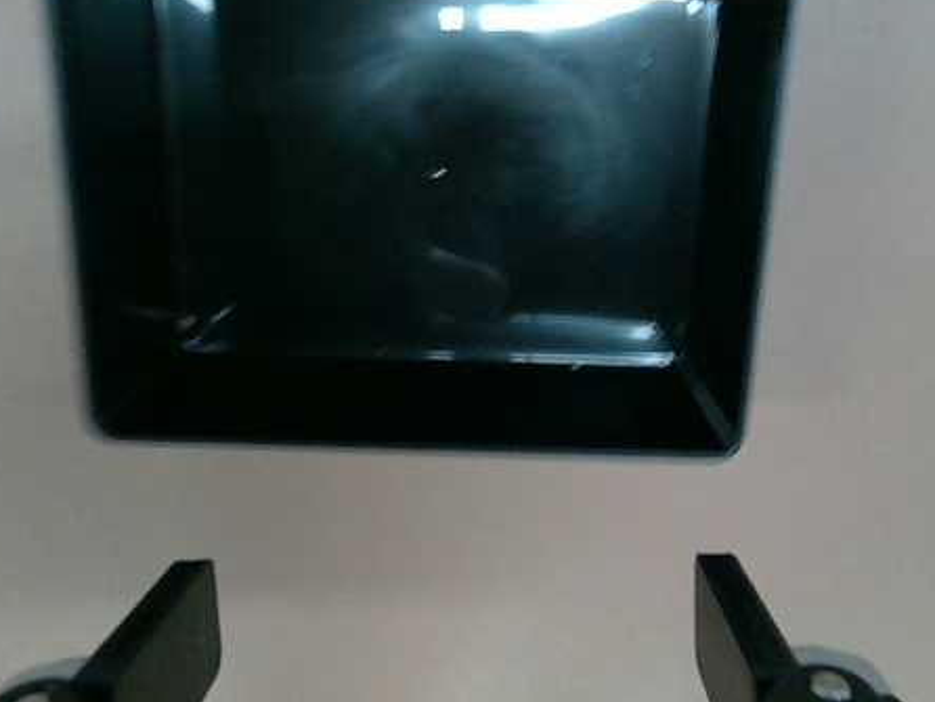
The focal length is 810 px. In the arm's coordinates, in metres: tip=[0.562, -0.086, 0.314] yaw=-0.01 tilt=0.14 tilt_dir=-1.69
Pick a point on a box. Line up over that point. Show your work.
Box: pixel (757, 189)
Where the gripper would land: (494, 239)
Offset right in the image ≈ 0.127 m
Offset up in the image ≈ 0.040 m
Image right, in the arm's axes = (cos(yaw), sin(yaw)) = (cos(-0.01), sin(-0.01)) = (1.000, -0.010)
Image up, in the arm's axes = (-sin(yaw), cos(yaw)) = (0.010, 1.000)
Move = offset right · image right + offset up · image up = 0.127 · (1.000, -0.010) + 0.040 · (0.010, 1.000) = (0.127, 0.039) m
Goal = tip + move = (0.562, -0.086) + (0.127, 0.039) = (0.689, -0.047) m
Length of the move = √(0.127² + 0.039²) = 0.133 m
Lined up to begin with (within 0.02 m)? 0.133 ≥ 0.02, so no
